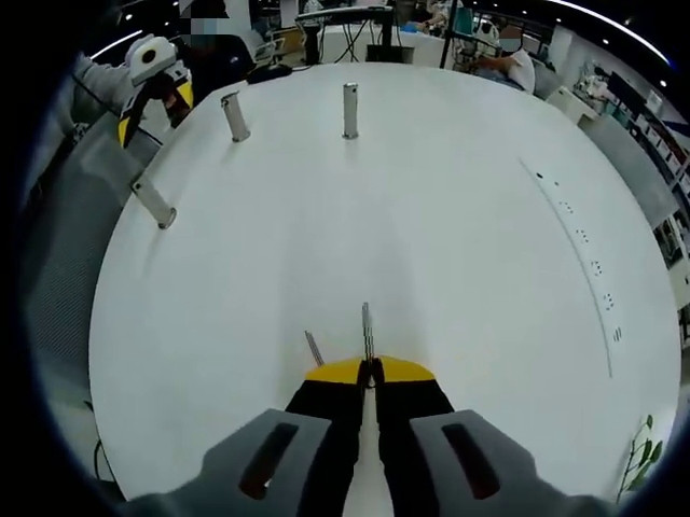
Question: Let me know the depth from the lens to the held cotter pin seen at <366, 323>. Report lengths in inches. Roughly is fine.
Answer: 5 inches

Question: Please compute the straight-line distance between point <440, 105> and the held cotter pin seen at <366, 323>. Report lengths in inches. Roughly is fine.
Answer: 14 inches

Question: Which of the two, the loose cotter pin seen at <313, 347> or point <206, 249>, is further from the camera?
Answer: Point <206, 249>

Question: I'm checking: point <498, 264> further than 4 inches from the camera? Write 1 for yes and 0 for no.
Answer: 1

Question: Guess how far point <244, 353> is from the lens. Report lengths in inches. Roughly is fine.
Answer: 5 inches

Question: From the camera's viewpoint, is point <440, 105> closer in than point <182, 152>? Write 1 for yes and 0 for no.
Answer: 0

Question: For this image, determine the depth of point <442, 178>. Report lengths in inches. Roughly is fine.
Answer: 8 inches

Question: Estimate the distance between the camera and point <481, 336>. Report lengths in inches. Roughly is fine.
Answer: 5 inches

